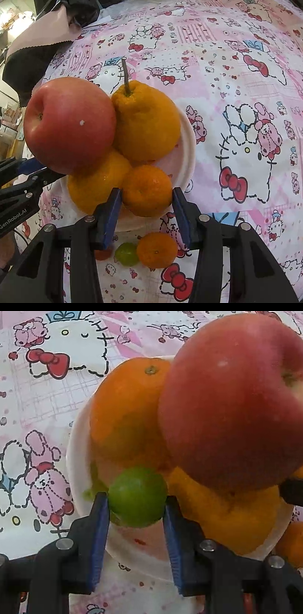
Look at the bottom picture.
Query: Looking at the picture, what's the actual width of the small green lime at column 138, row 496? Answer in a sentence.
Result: A grasp on the small green lime at column 138, row 496 requires a jaw opening of about 2.9 cm.
